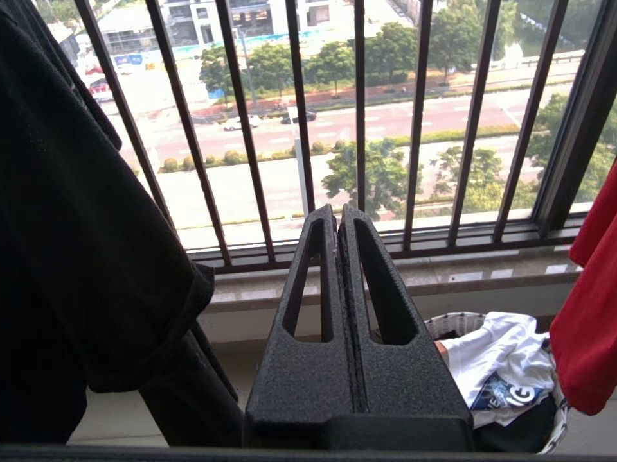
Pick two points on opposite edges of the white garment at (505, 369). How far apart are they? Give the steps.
Actual size ≈ 20.9 cm
Opposite edges: (484, 320), (524, 410)
Size in pixels = √((524 − 484)² + (410 − 320)²) = 98 px
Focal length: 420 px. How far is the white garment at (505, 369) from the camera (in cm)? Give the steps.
Distance from the camera = focal length × actual size / size in pixels = 420 × 20.9 / 98 = 89.6 cm
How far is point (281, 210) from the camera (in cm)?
116.4
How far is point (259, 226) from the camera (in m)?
1.20
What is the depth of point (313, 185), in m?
1.11
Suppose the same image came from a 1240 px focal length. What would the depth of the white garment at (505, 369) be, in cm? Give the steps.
Distance from the camera = focal length × actual size / size in pixels = 1240 × 20.9 / 98 = 264.4 cm
